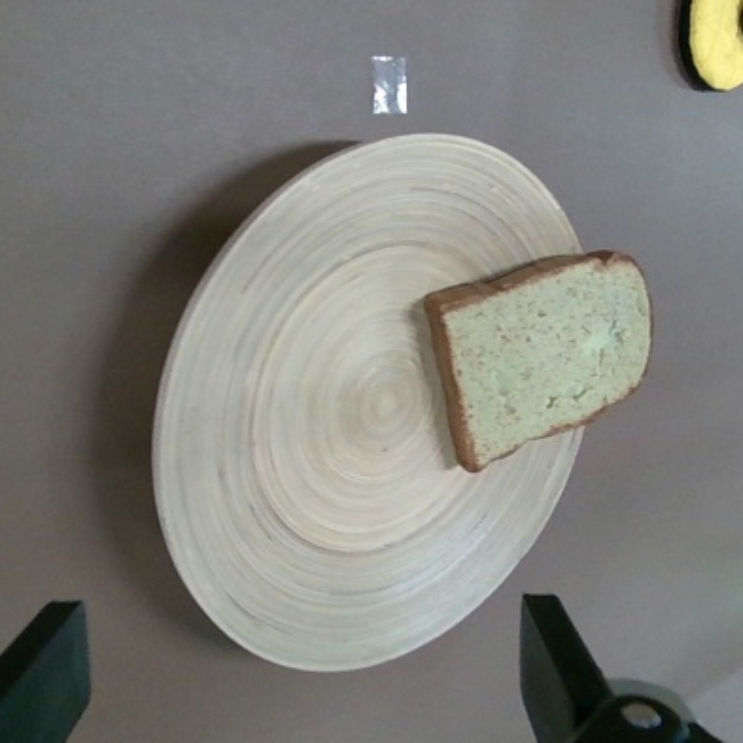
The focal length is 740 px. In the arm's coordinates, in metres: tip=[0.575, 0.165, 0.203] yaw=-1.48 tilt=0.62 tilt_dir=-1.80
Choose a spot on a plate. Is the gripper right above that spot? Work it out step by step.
Plate: pixel (311, 441)
Where the gripper would land: (72, 374)
Offset right in the picture: about 0.118 m
Offset up in the picture: about -0.060 m
Picture right, in the arm's axes = (cos(yaw), sin(yaw)) = (cos(-1.48), sin(-1.48)) = (0.091, -0.996)
Picture up, in the arm's axes = (-sin(yaw), cos(yaw)) = (0.996, 0.091)
Move = offset right * picture right + offset up * picture up = 0.118 * (0.091, -0.996) + (-0.060) * (0.996, 0.091) = (-0.049, -0.123) m
New position = tip + move = (0.575, 0.165) + (-0.049, -0.123) = (0.526, 0.042) m
Distance to move = sqrt((-0.049)^2 + (-0.123)^2) = 0.132 m
Lined up (within 0.02 m)? 0.132 >= 0.02, so no
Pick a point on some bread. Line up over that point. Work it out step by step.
Bread: pixel (541, 356)
Where the gripper would land: (72, 374)
Offset right in the picture: about 0.261 m
Offset up in the picture: about -0.030 m (measured parallel to the ground, though from here the point appears above the landing spot)
Picture right, in the arm's axes = (cos(yaw), sin(yaw)) = (cos(-1.48), sin(-1.48)) = (0.091, -0.996)
Picture up, in the arm's axes = (-sin(yaw), cos(yaw)) = (0.996, 0.091)
Move = offset right * picture right + offset up * picture up = 0.261 * (0.091, -0.996) + (-0.030) * (0.996, 0.091) = (-0.006, -0.263) m
New position = tip + move = (0.575, 0.165) + (-0.006, -0.263) = (0.569, -0.098) m
Distance to move = sqrt((-0.006)^2 + (-0.263)^2) = 0.263 m
Lined up already (within 0.02 m)? 0.263 >= 0.02, so no
